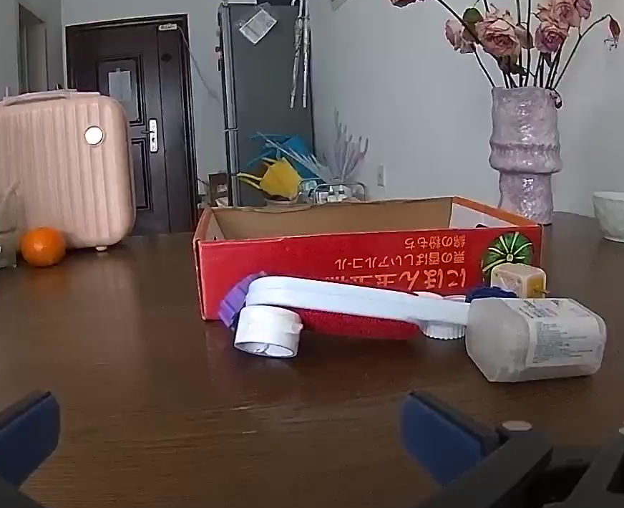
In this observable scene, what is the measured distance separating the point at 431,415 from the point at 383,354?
0.258 metres

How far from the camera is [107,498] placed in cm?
21.8

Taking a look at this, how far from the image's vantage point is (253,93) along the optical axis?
334.7cm

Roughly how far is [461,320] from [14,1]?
3918mm

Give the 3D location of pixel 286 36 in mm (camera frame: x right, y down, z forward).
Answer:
(-134, -1420, 3298)

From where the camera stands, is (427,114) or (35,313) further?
(427,114)

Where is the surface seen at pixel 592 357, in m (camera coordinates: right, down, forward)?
(0.189, 0.067, 0.317)

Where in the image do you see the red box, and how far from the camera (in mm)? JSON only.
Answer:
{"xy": [368, 254], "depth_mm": 461}

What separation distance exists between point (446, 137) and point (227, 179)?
2911 millimetres

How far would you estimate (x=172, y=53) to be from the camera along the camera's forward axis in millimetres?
4805

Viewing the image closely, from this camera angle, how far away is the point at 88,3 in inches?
175.17

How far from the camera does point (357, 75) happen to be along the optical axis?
8.238ft

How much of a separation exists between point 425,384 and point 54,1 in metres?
5.211

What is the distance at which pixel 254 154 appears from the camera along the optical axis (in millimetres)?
3304

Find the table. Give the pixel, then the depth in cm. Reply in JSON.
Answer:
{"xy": [129, 358], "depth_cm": 38.1}

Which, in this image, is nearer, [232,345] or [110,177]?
[232,345]

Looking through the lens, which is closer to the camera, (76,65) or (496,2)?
(496,2)

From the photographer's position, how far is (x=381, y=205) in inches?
26.93

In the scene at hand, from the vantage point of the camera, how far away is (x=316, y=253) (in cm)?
45.1
